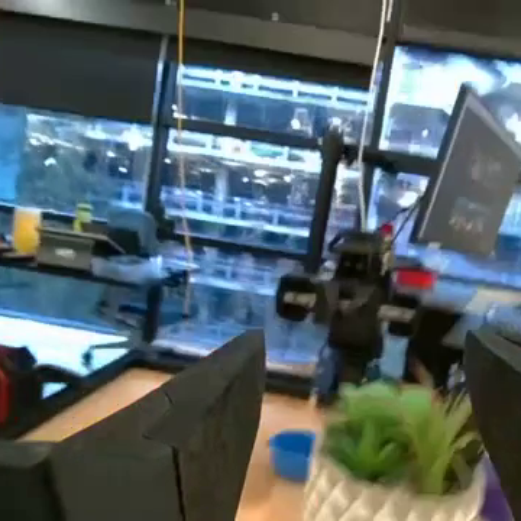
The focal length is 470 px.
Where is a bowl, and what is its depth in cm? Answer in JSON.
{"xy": [291, 442], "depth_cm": 56.5}
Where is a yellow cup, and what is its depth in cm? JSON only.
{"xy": [28, 216], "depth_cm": 217.5}
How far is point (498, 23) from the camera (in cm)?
314.9
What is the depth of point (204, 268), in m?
3.611
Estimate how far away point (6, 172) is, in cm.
359.5
